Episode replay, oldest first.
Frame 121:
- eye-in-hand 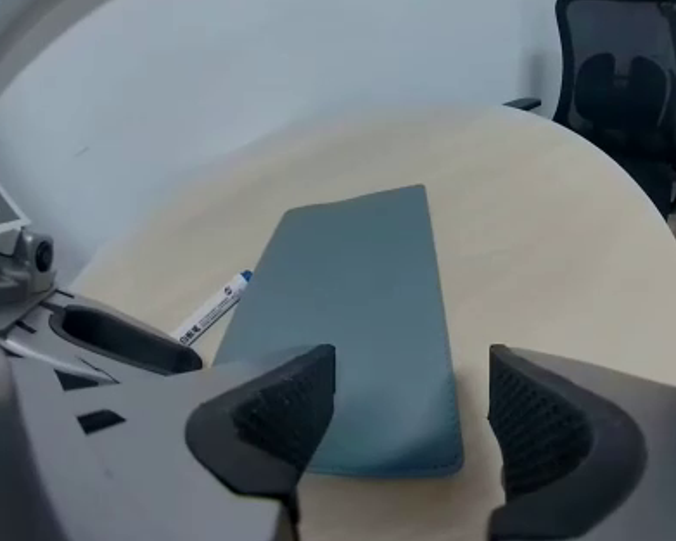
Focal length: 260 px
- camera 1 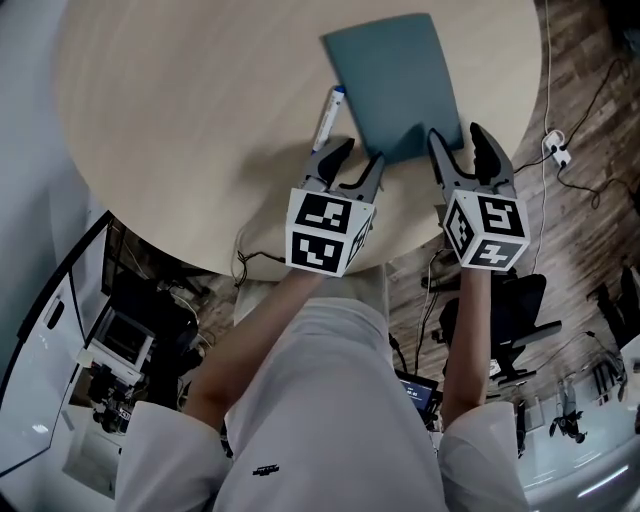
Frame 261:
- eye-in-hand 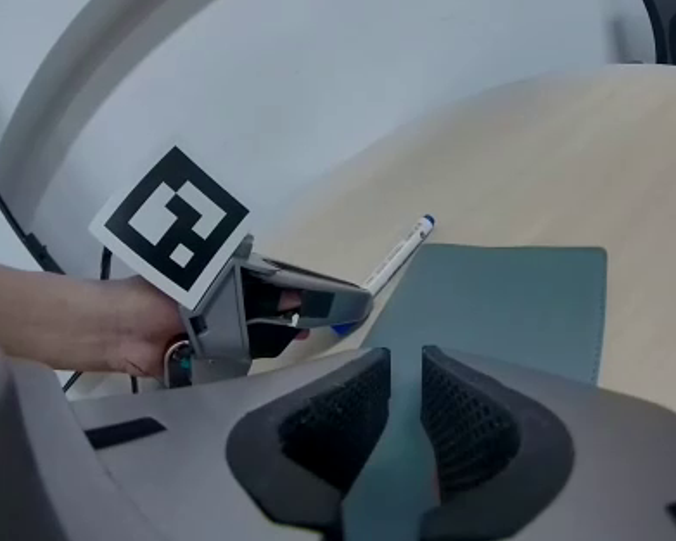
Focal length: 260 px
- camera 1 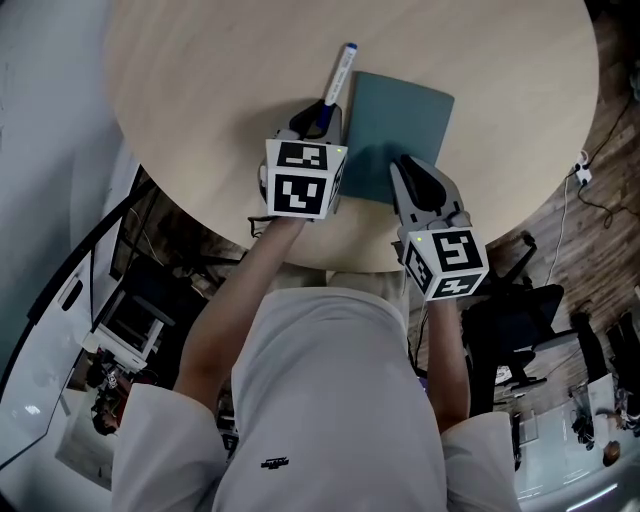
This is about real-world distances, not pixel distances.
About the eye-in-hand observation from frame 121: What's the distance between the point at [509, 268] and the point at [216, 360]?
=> around 20.6 centimetres
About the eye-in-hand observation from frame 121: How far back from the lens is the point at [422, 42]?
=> around 63.4 centimetres
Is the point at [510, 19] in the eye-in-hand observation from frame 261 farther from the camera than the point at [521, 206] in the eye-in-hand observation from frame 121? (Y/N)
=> Y
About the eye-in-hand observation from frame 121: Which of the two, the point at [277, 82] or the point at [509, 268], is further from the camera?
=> the point at [277, 82]
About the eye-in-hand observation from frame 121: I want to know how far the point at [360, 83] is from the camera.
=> around 70.2 centimetres
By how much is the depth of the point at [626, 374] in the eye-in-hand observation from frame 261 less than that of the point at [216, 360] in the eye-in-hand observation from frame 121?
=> 9.7 centimetres
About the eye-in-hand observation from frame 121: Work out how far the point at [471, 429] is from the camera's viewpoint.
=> around 10.7 centimetres
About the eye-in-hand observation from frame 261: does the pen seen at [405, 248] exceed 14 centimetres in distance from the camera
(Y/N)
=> Y
